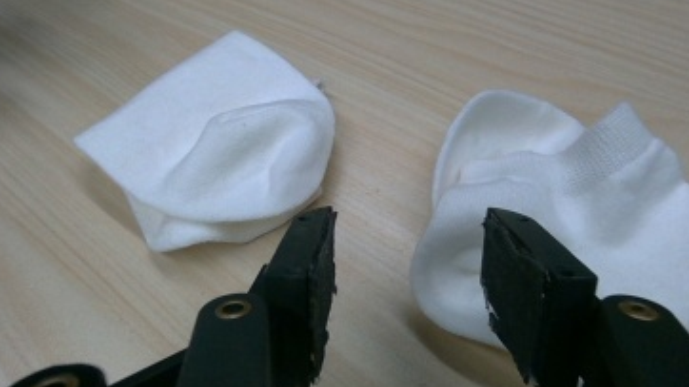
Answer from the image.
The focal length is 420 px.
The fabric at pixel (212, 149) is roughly 8.3 centimeters across.
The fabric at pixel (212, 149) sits 14.7 centimeters from the camera.
